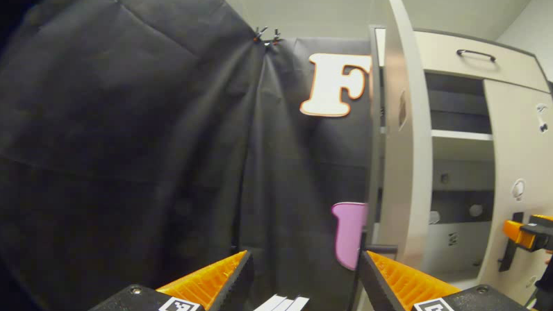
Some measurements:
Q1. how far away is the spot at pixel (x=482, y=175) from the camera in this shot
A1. About 462 millimeters.

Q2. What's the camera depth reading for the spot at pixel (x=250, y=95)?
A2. About 724 millimeters.

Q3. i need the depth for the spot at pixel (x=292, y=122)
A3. About 757 millimeters.

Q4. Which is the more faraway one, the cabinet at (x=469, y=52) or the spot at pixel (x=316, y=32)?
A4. The spot at pixel (x=316, y=32).

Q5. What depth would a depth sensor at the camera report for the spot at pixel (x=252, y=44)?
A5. About 751 millimeters.

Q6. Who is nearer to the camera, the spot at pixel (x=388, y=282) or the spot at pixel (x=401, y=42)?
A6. The spot at pixel (x=388, y=282).

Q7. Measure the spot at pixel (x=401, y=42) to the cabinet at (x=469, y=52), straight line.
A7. About 366 millimeters.

